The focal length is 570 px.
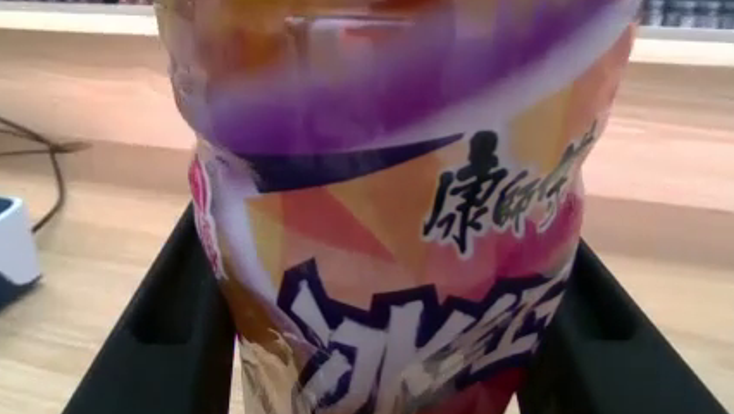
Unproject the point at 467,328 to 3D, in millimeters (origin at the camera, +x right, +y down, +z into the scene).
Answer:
(14, 17, 80)

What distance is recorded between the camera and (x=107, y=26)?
58.3 centimetres

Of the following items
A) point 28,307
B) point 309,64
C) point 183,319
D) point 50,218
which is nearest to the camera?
point 309,64

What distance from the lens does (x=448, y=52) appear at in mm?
59

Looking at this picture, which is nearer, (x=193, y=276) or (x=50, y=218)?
(x=193, y=276)

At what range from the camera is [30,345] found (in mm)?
358

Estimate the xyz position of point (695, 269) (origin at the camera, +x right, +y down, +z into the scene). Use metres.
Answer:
(0.271, 0.052, 0.494)

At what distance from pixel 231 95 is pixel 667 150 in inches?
24.37

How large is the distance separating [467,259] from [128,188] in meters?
0.60

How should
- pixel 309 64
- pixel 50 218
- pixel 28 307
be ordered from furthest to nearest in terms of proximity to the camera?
pixel 50 218 → pixel 28 307 → pixel 309 64

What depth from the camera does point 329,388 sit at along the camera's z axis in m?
0.08

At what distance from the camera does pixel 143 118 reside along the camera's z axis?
72.8cm

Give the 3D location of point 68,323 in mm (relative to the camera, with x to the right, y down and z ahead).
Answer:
(-208, 81, 381)

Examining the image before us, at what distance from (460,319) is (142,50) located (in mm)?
715

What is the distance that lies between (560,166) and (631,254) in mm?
488

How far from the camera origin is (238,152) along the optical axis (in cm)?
6.9

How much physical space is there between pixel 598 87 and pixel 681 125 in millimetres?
590

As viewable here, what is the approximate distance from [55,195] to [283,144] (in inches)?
24.00

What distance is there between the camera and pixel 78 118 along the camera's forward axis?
2.457 ft

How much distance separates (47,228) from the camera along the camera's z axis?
51.3cm

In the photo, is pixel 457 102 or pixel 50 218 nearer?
pixel 457 102

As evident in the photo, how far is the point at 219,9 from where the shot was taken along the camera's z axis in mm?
61

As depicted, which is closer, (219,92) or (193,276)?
(219,92)
